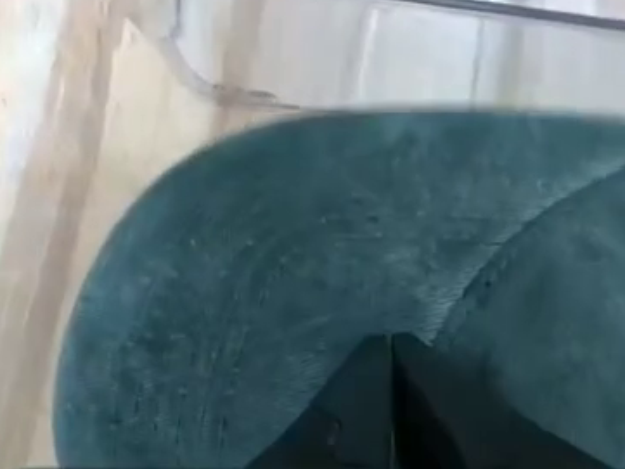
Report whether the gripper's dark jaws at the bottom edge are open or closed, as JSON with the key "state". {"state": "closed"}
Quick one: point (189, 52) or point (277, 319), which is farther out from the camera? point (189, 52)
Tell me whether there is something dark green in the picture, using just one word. Yes
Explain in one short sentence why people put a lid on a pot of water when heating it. A lid keeps the heat in, so the water boils faster.
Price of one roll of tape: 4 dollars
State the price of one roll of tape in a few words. 4 dollars
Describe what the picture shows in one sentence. A close view of a dark, blue-green object with a rounded edge and a curved line across it, on a pale wood-grained surface with a clear plastic-looking item behind it and dark gripper tips at the bottom.
